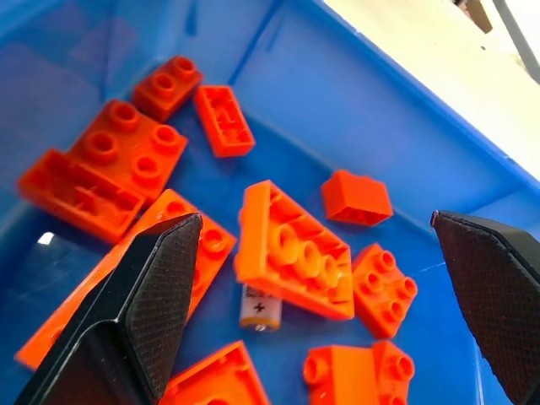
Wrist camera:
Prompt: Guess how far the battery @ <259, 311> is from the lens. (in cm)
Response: It's roughly 12.2 centimeters from the lens.

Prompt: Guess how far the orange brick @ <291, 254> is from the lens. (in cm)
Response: It's roughly 11.9 centimeters from the lens.

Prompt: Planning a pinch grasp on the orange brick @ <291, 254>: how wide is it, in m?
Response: That'd be about 0.034 meters.

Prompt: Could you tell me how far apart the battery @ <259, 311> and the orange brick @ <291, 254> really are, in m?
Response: Close to 0.025 meters.

